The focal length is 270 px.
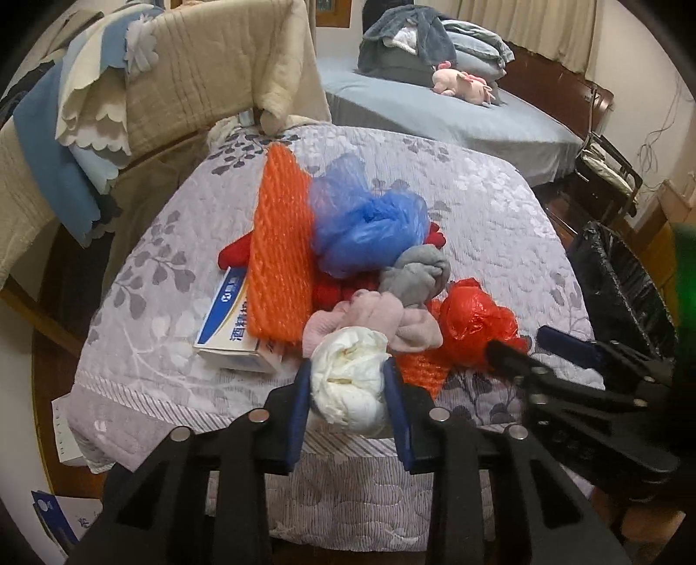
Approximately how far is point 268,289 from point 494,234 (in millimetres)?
285

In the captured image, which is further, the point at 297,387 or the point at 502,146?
the point at 502,146

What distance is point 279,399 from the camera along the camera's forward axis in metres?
0.088

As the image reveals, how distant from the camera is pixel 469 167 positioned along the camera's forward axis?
15.11 inches

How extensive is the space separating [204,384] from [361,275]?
0.477 feet

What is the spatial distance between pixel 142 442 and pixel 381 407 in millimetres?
193

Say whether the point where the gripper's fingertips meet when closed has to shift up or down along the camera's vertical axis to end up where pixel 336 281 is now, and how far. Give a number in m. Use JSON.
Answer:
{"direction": "up", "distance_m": 0.045}

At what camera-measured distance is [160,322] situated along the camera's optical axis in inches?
7.81

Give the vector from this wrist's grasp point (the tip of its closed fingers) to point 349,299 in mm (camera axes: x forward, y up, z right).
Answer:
(61, 33, 1)

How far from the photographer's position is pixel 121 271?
225 millimetres

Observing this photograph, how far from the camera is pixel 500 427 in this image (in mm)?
169

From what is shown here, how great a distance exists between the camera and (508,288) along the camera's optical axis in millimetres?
247

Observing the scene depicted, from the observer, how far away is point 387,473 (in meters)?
0.152

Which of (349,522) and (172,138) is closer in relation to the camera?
(349,522)

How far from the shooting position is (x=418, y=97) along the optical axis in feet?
2.583

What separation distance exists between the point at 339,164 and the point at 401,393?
0.612 feet

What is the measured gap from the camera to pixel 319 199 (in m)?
0.144

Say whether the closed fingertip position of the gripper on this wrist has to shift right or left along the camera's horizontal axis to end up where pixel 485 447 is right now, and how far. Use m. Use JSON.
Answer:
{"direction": "right", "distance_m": 0.041}

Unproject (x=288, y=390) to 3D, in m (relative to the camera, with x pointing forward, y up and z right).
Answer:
(0.093, -0.035, -0.022)

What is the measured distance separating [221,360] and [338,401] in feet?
0.342

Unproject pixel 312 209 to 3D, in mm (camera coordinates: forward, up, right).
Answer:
(138, 47, -19)

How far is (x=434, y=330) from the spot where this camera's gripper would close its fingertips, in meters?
0.056

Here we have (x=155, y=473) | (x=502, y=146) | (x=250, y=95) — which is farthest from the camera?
(x=502, y=146)

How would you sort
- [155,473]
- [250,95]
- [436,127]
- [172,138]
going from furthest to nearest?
[436,127]
[250,95]
[172,138]
[155,473]

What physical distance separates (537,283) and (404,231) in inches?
7.91

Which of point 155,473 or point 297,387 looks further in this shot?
point 297,387

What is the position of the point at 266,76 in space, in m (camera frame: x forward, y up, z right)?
(0.345, 0.402, -0.149)
